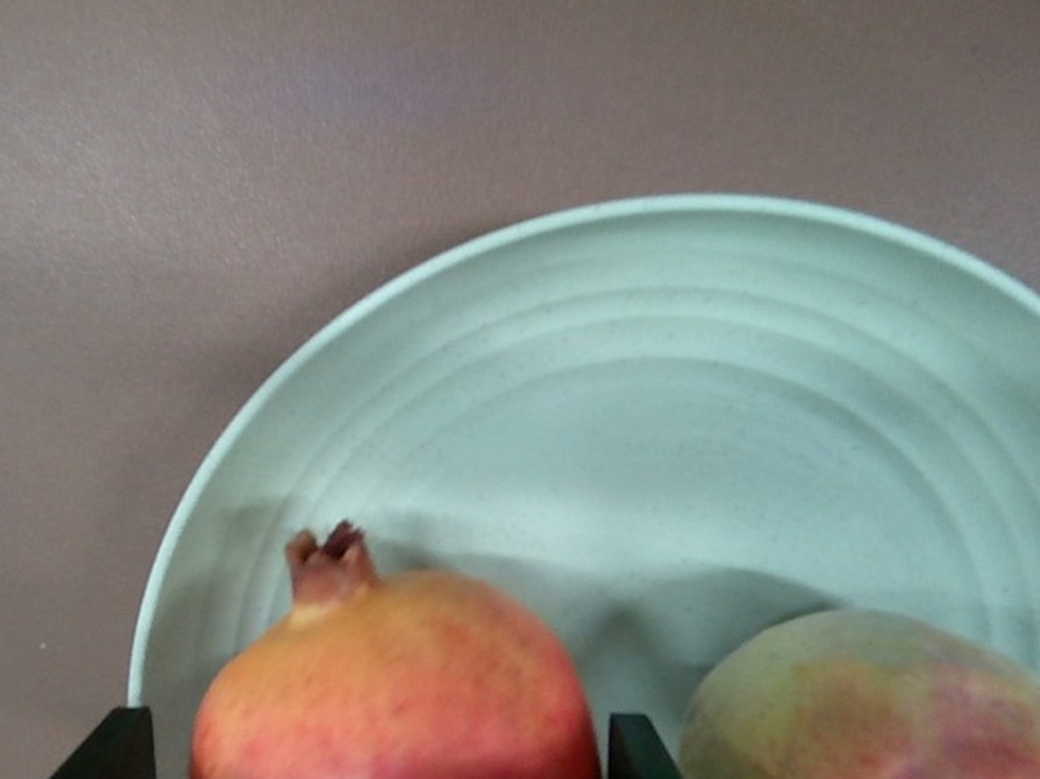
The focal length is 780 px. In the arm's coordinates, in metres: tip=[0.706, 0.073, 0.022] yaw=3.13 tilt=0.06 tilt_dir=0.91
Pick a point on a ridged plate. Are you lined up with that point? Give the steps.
Ridged plate: pixel (693, 408)
Where the gripper would land: (387, 729)
Offset right in the image ≈ 0.066 m
Offset up in the image ≈ 0.066 m
Image right, in the arm's axes = (cos(yaw), sin(yaw)) = (cos(3.13), sin(3.13)) = (-1.000, 0.012)
Image up, in the arm's axes = (-sin(yaw), cos(yaw)) = (-0.012, -1.000)
Move = offset right * image right + offset up * image up = 0.066 * (-1.000, 0.012) + 0.066 * (-0.012, -1.000) = (-0.067, -0.065) m
Goal = tip + move = (0.706, 0.073) + (-0.067, -0.065) = (0.639, 0.008) m
Distance to move = sqrt((-0.067)^2 + (-0.065)^2) = 0.093 m
Lined up (within 0.02 m)? 0.093 >= 0.02, so no
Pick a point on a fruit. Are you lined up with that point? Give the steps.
Fruit: pixel (394, 756)
Where the gripper would land: (387, 729)
Offset right in the image ≈ 0.005 m
Offset up in the image ≈ 0.018 m, ignoring height (the point only appears below the landing spot because of the viewpoint)
Image right, in the arm's axes = (cos(yaw), sin(yaw)) = (cos(3.13), sin(3.13)) = (-1.000, 0.012)
Image up, in the arm's axes = (-sin(yaw), cos(yaw)) = (-0.012, -1.000)
Move = offset right * image right + offset up * image up = 0.005 * (-1.000, 0.012) + 0.018 * (-0.012, -1.000) = (-0.005, -0.018) m
Goal = tip + move = (0.706, 0.073) + (-0.005, -0.018) = (0.701, 0.055) m
Distance to move = sqrt((-0.005)^2 + (-0.018)^2) = 0.019 m
Lined up (within 0.02 m)? 0.019 < 0.02, so yes
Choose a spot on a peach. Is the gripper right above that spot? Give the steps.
Peach: pixel (873, 746)
Where the gripper would land: (387, 729)
Offset right in the image ≈ 0.081 m
Offset up in the image ≈ 0.018 m, ignoring height (the point only appears below the landing spot because of the viewpoint)
Image right, in the arm's axes = (cos(yaw), sin(yaw)) = (cos(3.13), sin(3.13)) = (-1.000, 0.012)
Image up, in the arm's axes = (-sin(yaw), cos(yaw)) = (-0.012, -1.000)
Move = offset right * image right + offset up * image up = 0.081 * (-1.000, 0.012) + 0.018 * (-0.012, -1.000) = (-0.081, -0.017) m
Goal = tip + move = (0.706, 0.073) + (-0.081, -0.017) = (0.625, 0.056) m
Distance to move = sqrt((-0.081)^2 + (-0.017)^2) = 0.083 m
Lined up (within 0.02 m)? 0.083 >= 0.02, so no
